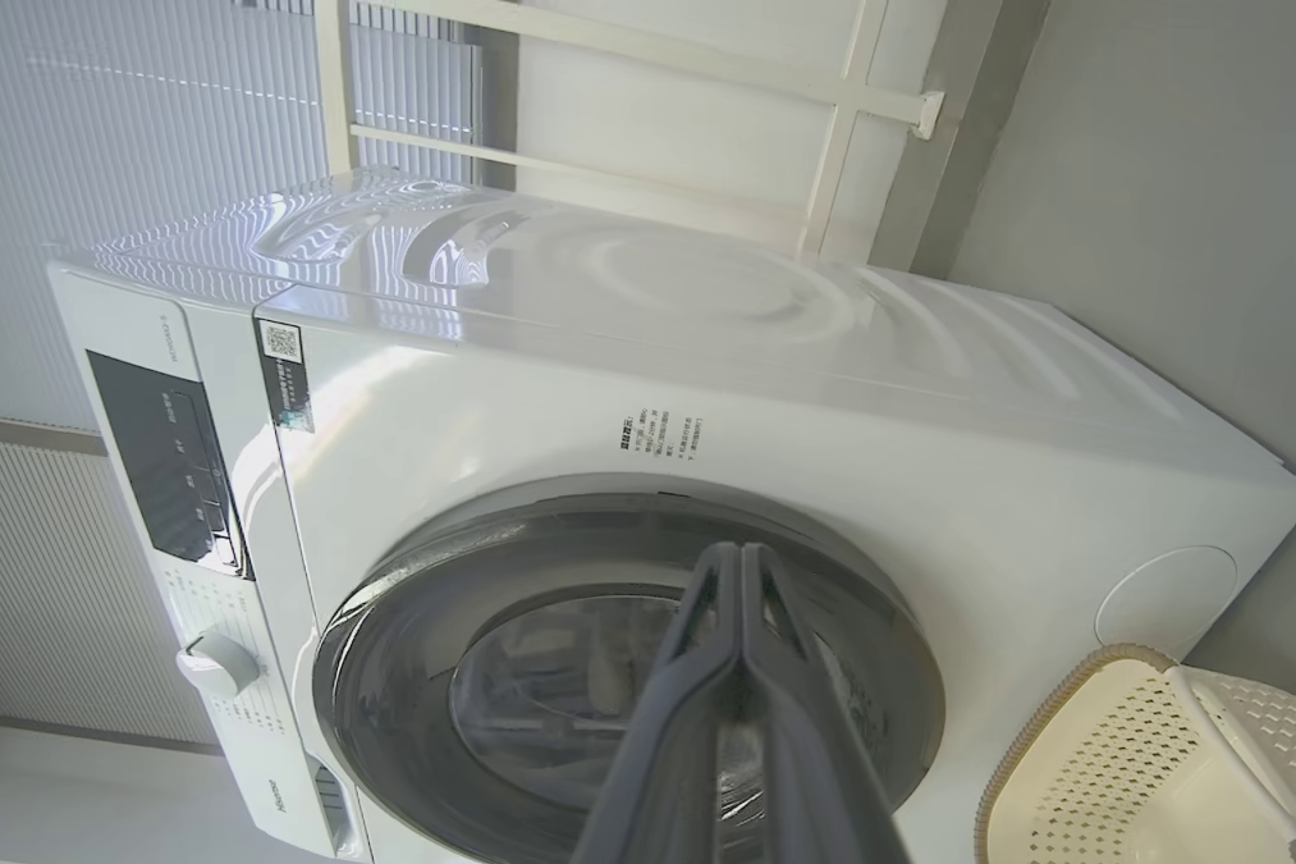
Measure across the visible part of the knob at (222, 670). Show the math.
True size ≈ 5.2 cm
Opposite edges: (194, 639), (241, 691)
Apparent size = √((241 − 194)² + (691 − 639)²) = 70 px
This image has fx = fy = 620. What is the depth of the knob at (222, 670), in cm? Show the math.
Distance from the camera = focal length × true size / apparent size = 620 × 5.2 / 70 = 46.1 cm
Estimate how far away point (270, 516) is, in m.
0.391
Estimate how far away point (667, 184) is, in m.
1.050
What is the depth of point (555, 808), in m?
0.567
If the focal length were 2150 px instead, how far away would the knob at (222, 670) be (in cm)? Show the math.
Distance from the camera = focal length × true size / apparent size = 2150 × 5.2 / 70 = 159.7 cm
